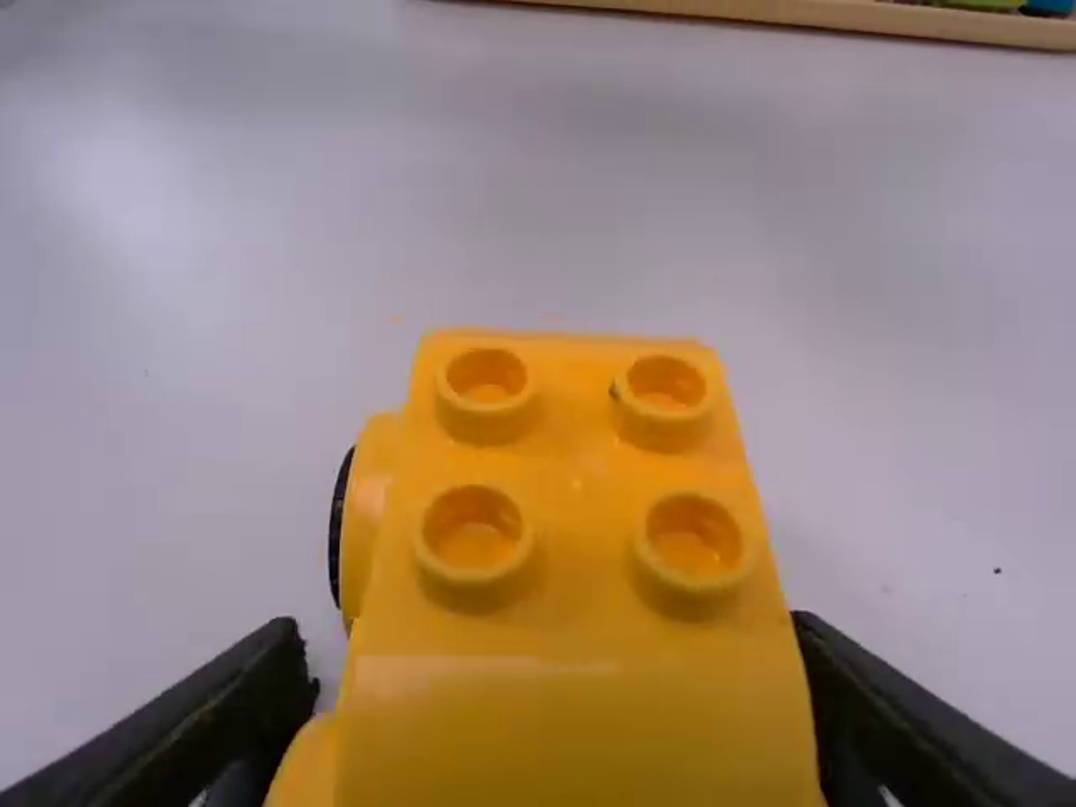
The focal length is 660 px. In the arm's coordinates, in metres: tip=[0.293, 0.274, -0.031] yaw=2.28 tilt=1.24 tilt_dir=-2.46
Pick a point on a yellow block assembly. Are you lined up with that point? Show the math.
Yellow block assembly: at (565, 612)
Spot straight below the gripper: (544, 652)
Gap right in the image: about 0.000 m
Gap up in the image: about -0.011 m, ignoring height (the point only appears above the landing spot because of the viewpoint)
Image right, in the arm's axes = (cos(yaw), sin(yaw)) = (cos(2.28), sin(2.28)) = (-0.651, 0.759)
Image up, in the arm's axes = (-sin(yaw), cos(yaw)) = (-0.759, -0.651)
Move = gap right * image right + gap up * image up = 0.000 * (-0.651, 0.759) + (-0.011) * (-0.759, -0.651) = (0.008, 0.007) m
Goal = tip + move = (0.293, 0.274) + (0.008, 0.007) = (0.301, 0.281) m
Distance to move = sqrt(0.008^2 + 0.007^2) = 0.011 m
Lined up (within 0.02 m)? 0.011 < 0.02, so yes
